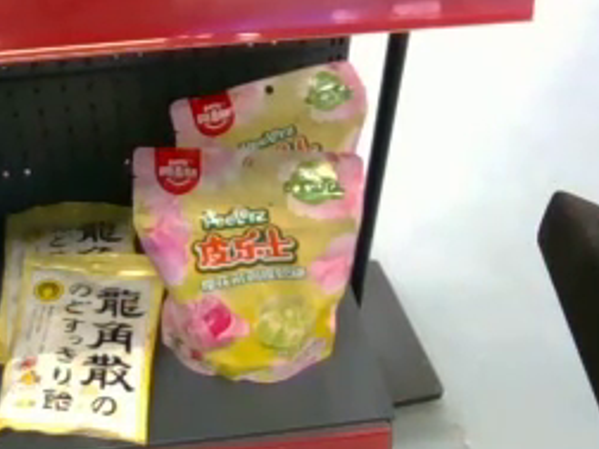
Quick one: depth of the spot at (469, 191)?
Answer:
169.6 centimetres.
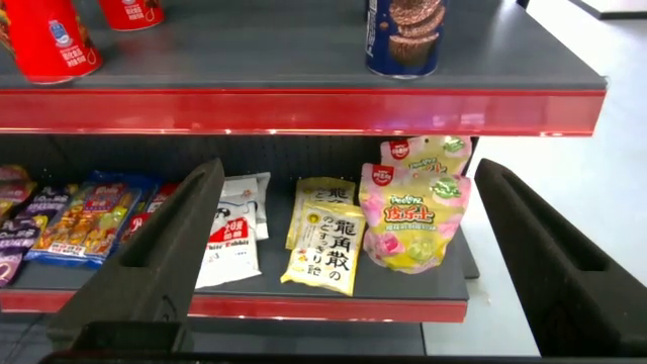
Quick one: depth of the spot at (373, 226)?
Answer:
58.4 centimetres.
